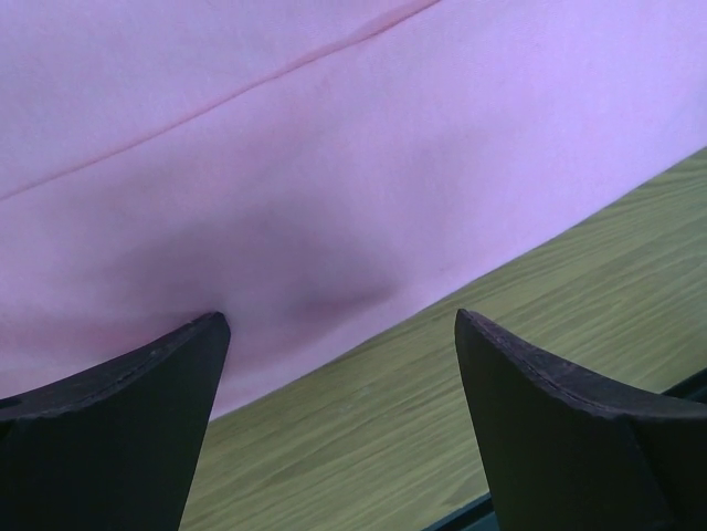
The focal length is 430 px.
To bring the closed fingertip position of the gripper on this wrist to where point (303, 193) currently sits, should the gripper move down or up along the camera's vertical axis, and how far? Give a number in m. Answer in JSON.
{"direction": "up", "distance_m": 0.042}

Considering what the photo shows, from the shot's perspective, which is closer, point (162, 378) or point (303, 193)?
point (162, 378)

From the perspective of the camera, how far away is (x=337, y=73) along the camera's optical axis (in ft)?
0.427

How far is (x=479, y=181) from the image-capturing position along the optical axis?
6.57 inches

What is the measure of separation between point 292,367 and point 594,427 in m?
0.126

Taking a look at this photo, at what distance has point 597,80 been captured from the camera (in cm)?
16.6

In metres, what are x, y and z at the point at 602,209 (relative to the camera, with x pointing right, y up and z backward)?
(0.115, 0.029, -0.200)

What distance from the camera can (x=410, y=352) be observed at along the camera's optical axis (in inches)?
7.63

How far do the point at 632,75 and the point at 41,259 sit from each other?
8.66 inches

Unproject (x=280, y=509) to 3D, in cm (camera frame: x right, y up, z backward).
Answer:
(-3.7, -11.5, -20.8)

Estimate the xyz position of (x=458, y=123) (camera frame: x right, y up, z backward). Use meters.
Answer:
(0.036, 0.052, -0.152)

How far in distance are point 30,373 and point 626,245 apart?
0.259 metres

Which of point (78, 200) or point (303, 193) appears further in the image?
point (303, 193)

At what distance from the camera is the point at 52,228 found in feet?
0.394

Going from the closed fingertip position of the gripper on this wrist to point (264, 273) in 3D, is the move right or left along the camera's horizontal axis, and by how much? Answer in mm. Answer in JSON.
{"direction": "left", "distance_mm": 26}

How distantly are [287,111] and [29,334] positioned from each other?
104 millimetres

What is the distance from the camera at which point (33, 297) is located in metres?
0.126

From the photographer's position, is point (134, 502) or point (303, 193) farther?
point (303, 193)

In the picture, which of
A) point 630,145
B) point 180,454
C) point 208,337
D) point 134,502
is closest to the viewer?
point 134,502

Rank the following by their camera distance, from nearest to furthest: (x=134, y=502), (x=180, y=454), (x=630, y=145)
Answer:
(x=134, y=502) → (x=180, y=454) → (x=630, y=145)

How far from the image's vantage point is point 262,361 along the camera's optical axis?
0.166 metres

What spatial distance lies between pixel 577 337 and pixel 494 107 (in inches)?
5.72

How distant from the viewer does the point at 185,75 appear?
0.380ft

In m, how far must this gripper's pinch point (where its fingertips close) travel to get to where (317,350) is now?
0.030

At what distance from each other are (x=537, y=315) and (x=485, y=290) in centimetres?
4.2

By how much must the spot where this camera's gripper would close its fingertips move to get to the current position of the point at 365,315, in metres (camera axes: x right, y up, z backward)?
(0.009, -0.002, -0.026)

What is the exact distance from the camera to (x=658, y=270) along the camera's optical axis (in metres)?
0.238
